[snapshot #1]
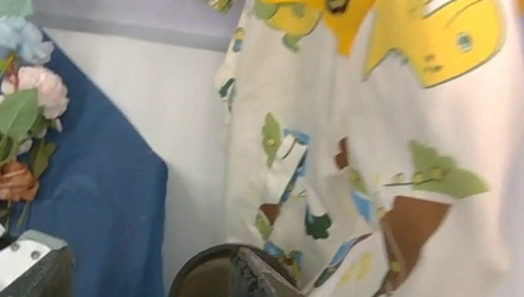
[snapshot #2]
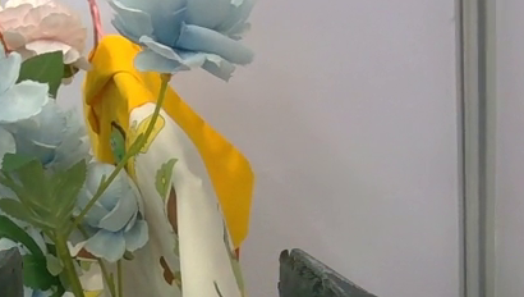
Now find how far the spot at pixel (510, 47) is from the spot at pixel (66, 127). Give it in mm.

499 mm.

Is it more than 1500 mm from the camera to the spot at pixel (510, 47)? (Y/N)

N.

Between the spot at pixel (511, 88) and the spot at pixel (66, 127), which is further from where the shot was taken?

The spot at pixel (511, 88).

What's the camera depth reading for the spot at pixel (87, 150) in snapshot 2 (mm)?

301 mm.

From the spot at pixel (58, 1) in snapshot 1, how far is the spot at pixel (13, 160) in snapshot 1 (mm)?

226 mm.

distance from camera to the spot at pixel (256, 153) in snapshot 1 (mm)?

359 mm.

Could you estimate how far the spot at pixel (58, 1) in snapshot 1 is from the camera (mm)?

639 mm.

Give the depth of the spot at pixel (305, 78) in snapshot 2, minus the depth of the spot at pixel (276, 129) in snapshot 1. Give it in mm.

333 mm.

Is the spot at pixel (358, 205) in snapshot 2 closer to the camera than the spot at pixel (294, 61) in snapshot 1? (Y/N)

N.

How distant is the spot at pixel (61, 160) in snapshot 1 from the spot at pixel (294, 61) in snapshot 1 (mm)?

329 mm.

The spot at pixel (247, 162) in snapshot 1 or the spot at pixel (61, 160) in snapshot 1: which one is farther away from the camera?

The spot at pixel (61, 160) in snapshot 1.

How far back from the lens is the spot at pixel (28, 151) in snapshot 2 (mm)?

269 mm.

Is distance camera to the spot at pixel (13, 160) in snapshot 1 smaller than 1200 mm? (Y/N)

Y.

